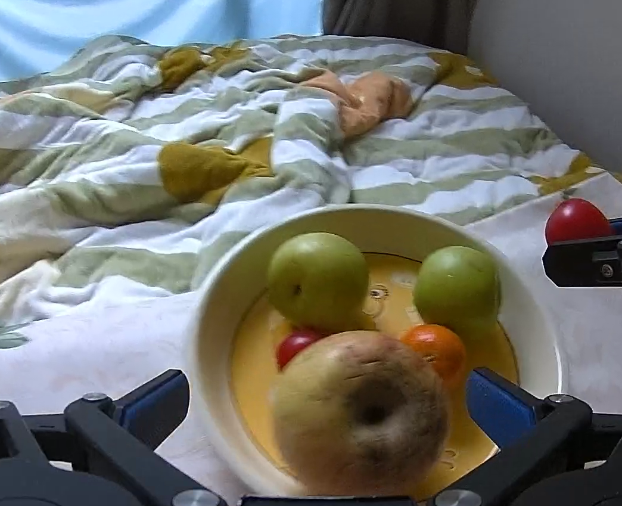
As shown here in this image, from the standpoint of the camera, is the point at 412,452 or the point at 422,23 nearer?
the point at 412,452

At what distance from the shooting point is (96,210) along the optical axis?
1.872 feet

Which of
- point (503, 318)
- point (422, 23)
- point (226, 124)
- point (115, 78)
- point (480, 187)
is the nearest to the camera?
point (503, 318)

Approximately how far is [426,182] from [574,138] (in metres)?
0.537

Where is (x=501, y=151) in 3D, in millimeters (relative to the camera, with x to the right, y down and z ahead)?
(343, -187, 736)

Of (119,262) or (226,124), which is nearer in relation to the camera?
(119,262)

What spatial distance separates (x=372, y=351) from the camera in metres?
0.159

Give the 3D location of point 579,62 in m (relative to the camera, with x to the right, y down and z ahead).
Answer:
(0.618, -0.451, 0.827)

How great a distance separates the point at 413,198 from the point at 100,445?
59.8cm

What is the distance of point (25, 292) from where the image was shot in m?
0.485

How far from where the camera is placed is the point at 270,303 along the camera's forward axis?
10.03 inches

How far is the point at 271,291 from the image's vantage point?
0.227 m

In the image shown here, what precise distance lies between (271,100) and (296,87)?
5.2cm

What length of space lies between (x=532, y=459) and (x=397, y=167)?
677mm

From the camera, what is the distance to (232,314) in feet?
0.786

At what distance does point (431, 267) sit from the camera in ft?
0.747

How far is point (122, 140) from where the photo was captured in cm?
64.6

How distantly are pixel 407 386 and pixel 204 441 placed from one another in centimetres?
11.1

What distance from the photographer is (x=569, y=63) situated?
0.859 m

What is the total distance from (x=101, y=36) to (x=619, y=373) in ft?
4.217

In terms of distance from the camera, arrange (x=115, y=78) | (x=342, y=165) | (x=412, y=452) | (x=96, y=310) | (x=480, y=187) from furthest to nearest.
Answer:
(x=115, y=78) → (x=342, y=165) → (x=480, y=187) → (x=96, y=310) → (x=412, y=452)

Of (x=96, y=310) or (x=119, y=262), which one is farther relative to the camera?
(x=119, y=262)

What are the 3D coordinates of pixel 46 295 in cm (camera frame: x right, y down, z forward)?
(-33.2, 4.9, 48.4)
